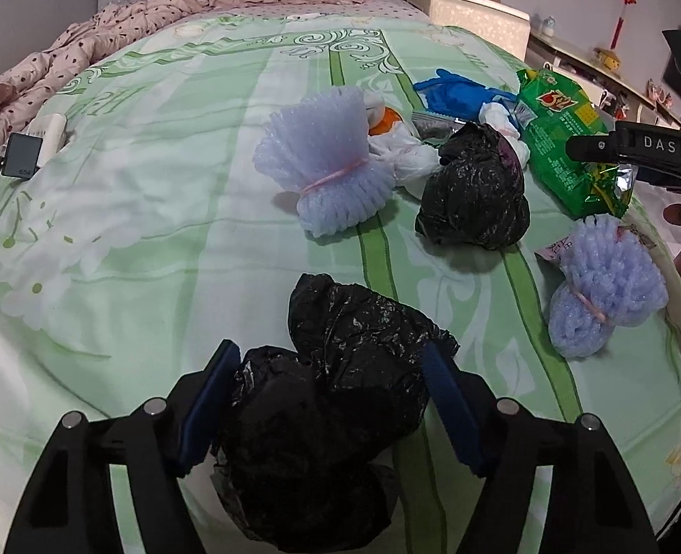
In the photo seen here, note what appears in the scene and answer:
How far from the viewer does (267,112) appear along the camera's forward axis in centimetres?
27.2

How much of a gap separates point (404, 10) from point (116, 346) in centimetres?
134.2

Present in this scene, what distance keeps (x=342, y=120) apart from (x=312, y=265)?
7.9 centimetres

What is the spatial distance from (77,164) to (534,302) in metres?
0.420

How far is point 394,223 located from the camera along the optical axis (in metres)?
0.188

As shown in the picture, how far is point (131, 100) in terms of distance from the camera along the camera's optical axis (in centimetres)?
31.1

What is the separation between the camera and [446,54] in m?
0.389

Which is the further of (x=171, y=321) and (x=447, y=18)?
(x=447, y=18)

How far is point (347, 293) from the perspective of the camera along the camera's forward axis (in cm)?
13.7

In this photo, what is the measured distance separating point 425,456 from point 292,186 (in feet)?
0.510

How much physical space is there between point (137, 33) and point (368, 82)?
120.0 cm

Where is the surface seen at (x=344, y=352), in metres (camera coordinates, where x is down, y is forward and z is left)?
(0.029, 0.119, -0.002)

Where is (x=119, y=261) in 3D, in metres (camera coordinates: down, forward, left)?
(-0.008, 0.166, 0.143)

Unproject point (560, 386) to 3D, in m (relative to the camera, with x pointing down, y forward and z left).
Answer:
(0.057, 0.124, -0.113)

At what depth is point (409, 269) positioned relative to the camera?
0.552 ft

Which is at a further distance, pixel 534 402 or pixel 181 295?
pixel 181 295

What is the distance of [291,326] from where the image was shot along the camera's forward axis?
5.51 inches

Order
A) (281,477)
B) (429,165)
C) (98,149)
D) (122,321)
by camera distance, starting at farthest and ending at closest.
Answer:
1. (98,149)
2. (429,165)
3. (122,321)
4. (281,477)

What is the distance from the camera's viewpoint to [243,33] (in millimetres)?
473

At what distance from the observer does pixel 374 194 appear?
16.7 centimetres

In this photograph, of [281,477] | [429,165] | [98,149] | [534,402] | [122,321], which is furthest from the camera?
[98,149]

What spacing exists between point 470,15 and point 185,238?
4.332 feet

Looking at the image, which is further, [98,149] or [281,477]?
[98,149]
